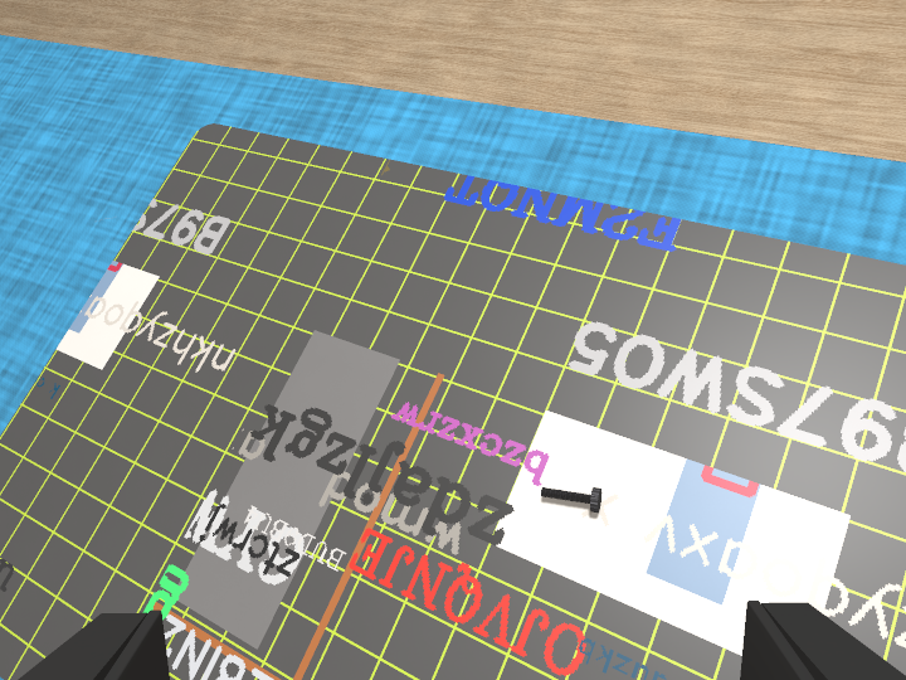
Operator: How far must the end effector move forward until its tips are level with the bolt at (576, 496)?
Robot: 0.166 m
Operator: Robot, how far are your fingertips from pixel (101, 426)?
Robot: 0.327 m
Operator: how far is the hand from pixel (759, 567) at the finger tips
Robot: 0.190 m
Operator: left/right distance from the fingertips to pixel (701, 634)
Robot: 0.090 m right
Operator: Forward distance along the gripper's axis, fingertips to pixel (701, 634)?
Robot: 0.129 m
